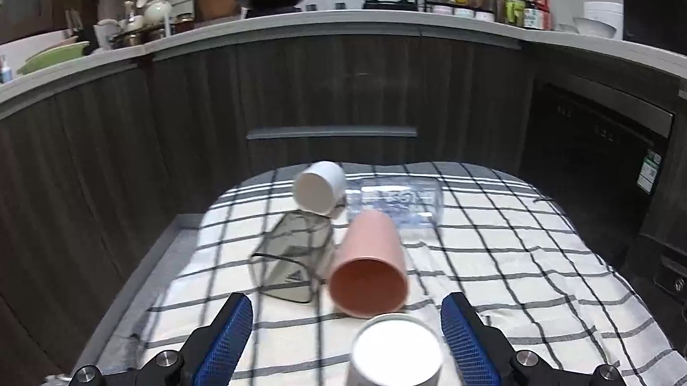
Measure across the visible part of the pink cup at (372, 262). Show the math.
Actual span ≈ 6.6 cm
Edge pixels: (331, 268), (404, 259)
Span in pixels = √((404 − 331)² + (268 − 259)²) = 74 px
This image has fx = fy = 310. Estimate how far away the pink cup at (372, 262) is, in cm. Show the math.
Distance from the camera = focal length × actual span ÷ span in pixels = 310 × 6.6 ÷ 74 = 27.6 cm
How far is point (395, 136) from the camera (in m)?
1.014
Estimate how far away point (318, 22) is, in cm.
79.6
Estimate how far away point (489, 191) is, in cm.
50.0
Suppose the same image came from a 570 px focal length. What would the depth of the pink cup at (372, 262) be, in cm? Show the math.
Distance from the camera = focal length × actual span ÷ span in pixels = 570 × 6.6 ÷ 74 = 50.8 cm
